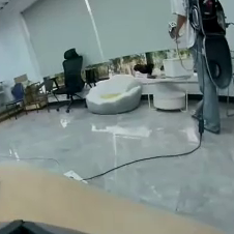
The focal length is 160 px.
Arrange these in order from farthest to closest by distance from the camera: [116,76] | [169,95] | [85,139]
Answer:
[116,76] > [169,95] > [85,139]

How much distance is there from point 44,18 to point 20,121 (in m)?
2.469

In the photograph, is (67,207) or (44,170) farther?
(44,170)

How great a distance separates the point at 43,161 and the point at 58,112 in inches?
70.55

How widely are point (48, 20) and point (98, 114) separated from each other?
2504mm

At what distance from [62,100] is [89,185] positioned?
11.153 ft

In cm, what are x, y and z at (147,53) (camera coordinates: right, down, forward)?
(57.8, -108.2, 298.7)

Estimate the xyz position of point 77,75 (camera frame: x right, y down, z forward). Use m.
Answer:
(-0.704, -0.820, 3.047)

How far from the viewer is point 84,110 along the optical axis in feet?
9.446

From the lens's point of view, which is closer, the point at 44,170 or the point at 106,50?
the point at 44,170

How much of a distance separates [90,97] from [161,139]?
55.67 inches

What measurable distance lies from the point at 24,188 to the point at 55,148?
124.8 centimetres

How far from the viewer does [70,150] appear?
59.09 inches

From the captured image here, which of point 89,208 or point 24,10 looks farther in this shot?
point 24,10

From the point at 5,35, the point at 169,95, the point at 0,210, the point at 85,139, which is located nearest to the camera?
the point at 0,210

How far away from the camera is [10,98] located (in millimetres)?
3939

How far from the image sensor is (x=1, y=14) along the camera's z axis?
3.130m

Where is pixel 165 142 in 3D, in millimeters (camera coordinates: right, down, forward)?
(443, 215, 1569)

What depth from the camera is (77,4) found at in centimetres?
292.6

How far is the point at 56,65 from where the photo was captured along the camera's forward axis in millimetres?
3561

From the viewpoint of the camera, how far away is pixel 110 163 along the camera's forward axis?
4.167 feet

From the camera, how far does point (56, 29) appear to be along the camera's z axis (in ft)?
10.586

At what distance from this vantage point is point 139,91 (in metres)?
2.569
